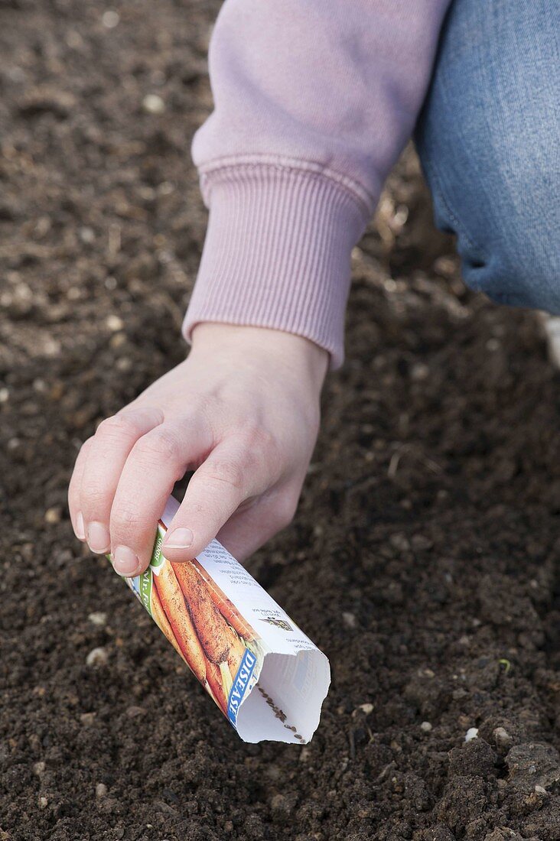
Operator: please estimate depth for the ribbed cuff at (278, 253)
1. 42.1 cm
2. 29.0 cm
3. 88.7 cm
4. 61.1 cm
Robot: 4. 61.1 cm
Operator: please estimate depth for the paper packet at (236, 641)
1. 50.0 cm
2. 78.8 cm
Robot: 1. 50.0 cm
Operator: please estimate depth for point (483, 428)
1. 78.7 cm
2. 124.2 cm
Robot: 1. 78.7 cm
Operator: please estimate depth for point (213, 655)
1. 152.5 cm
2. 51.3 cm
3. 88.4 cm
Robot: 2. 51.3 cm
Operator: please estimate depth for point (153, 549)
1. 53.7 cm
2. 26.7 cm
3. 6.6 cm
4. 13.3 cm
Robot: 1. 53.7 cm
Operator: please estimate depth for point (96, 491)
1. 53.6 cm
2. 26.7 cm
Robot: 1. 53.6 cm
